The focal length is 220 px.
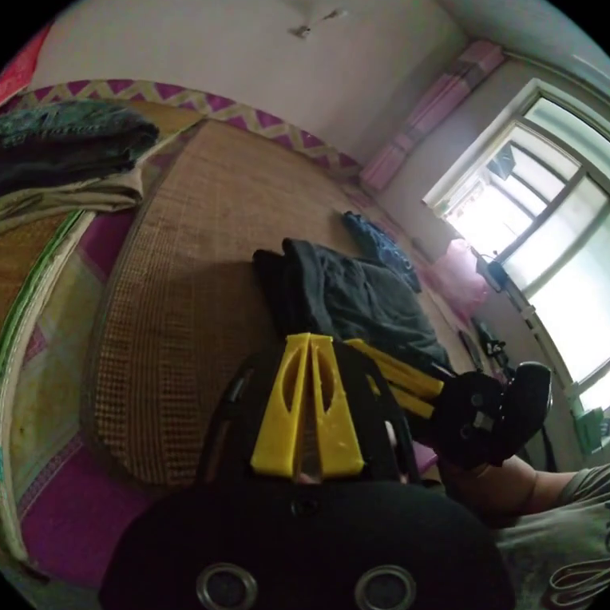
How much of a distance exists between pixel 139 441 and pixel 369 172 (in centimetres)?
273.0

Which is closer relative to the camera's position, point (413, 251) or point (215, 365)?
point (215, 365)

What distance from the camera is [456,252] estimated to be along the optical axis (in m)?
1.21

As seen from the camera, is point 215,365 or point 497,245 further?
point 497,245

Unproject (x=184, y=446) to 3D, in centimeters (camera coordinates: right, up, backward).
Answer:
(-12.8, -14.2, -18.5)

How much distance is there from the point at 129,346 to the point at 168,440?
120 millimetres

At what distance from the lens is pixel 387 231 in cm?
157.1

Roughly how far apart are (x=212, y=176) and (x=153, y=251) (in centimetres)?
45.5

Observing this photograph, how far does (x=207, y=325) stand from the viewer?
30.1 cm

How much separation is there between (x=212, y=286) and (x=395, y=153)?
2512 mm

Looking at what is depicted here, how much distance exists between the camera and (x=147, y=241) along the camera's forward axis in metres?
0.34

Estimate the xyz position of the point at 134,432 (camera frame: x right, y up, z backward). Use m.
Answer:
(-0.175, -0.121, -0.166)

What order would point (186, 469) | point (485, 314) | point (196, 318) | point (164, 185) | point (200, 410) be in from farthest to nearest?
point (485, 314), point (164, 185), point (196, 318), point (200, 410), point (186, 469)

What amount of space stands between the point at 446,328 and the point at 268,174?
41.84 inches

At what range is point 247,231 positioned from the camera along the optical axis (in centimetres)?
52.1

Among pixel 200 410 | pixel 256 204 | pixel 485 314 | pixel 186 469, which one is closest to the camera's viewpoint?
pixel 186 469

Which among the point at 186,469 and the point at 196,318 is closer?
the point at 186,469

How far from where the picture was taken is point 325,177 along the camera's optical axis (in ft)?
5.60

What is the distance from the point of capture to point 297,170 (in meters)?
1.36

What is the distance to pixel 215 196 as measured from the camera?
1.834ft

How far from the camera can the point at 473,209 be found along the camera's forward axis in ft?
5.83

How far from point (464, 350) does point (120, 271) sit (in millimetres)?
1154

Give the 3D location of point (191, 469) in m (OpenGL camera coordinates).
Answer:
(-0.118, -0.160, -0.172)
